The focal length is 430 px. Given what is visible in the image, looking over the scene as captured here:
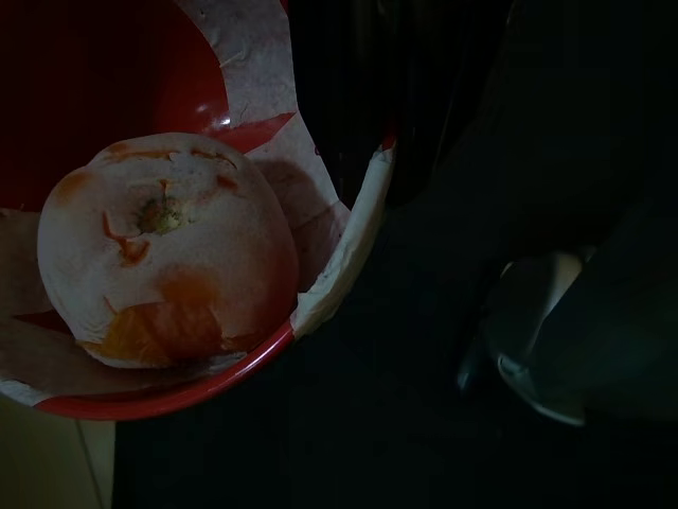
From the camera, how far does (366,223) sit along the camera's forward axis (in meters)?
0.07

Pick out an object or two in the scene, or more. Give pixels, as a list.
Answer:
- partly peeled orange (164, 248)
